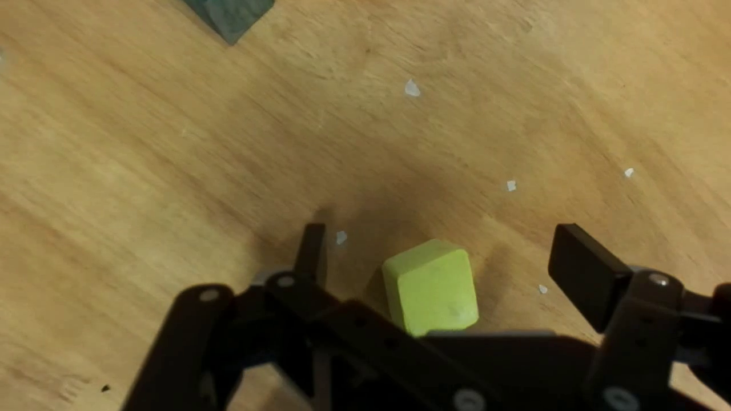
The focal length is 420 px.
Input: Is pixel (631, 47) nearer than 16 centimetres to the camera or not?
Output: no
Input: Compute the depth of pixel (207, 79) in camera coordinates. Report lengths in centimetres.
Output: ~18.7 centimetres
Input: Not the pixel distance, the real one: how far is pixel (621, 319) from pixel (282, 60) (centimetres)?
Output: ~16.5 centimetres
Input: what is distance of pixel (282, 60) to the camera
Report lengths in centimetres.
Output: ~19.2 centimetres
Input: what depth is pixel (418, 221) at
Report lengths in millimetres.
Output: ~198 millimetres
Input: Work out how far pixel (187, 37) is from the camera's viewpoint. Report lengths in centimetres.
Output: ~18.6 centimetres
